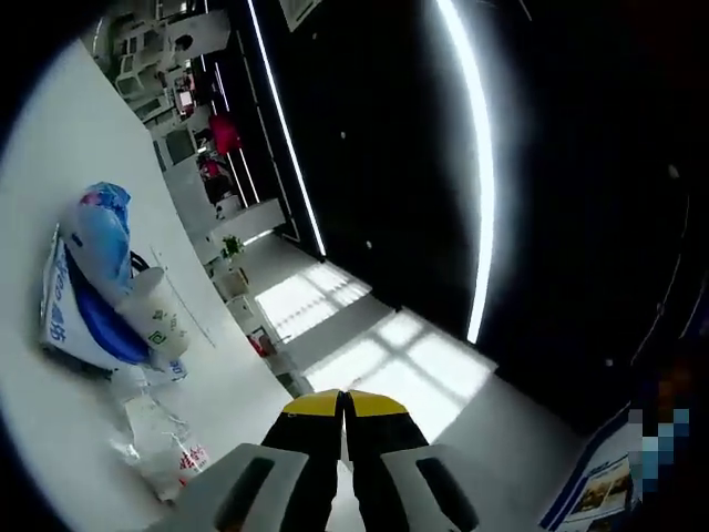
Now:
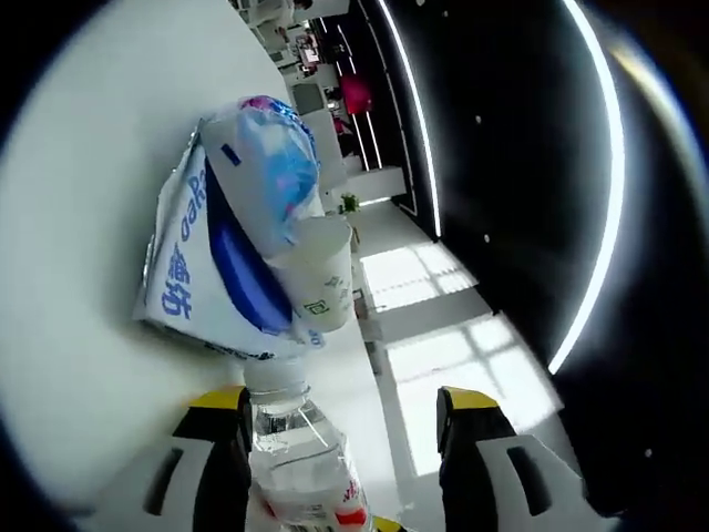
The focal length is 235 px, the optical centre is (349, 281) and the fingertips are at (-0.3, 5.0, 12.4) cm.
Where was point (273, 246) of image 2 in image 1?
[116, 298]
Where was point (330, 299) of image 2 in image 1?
[163, 329]
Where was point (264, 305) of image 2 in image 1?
[118, 342]
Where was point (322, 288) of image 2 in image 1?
[153, 321]
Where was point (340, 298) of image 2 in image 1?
[171, 327]
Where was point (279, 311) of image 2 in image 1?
[133, 346]
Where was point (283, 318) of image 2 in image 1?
[137, 351]
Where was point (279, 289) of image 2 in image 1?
[131, 330]
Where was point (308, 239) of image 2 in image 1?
[136, 287]
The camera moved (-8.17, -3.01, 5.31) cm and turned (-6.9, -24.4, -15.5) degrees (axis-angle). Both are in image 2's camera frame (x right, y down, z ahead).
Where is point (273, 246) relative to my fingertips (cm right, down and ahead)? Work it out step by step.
Match in image 1: (116, 298)
Lens distortion: too large to triangulate
Depth by eye ≈ 15.0 cm
Right of the camera ≈ -5.1 cm
Down from the camera ≈ -2.3 cm
From the fingertips = (right, down, depth) - fingertips = (-5.1, -2.3, 15.0) - (-0.3, 5.0, 12.4) = (-4.8, -7.3, 2.6) cm
Is that point where the fingertips would close? no
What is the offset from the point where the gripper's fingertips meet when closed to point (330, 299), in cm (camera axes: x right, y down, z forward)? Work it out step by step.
Match in image 1: (163, 329)
Lens distortion: too large to triangulate
Depth by eye ≈ 18.2 cm
Right of the camera = (x - centre x) × depth / focal length = (330 - 349) × 18.2 / 235 = -1.5 cm
Down from the camera = (y - centre y) × depth / focal length = (299 - 281) × 18.2 / 235 = 1.4 cm
From the fingertips = (right, down, depth) - fingertips = (-1.5, 1.4, 18.2) - (-0.3, 5.0, 12.4) = (-1.2, -3.6, 5.8) cm
Is that point where the fingertips would close? no
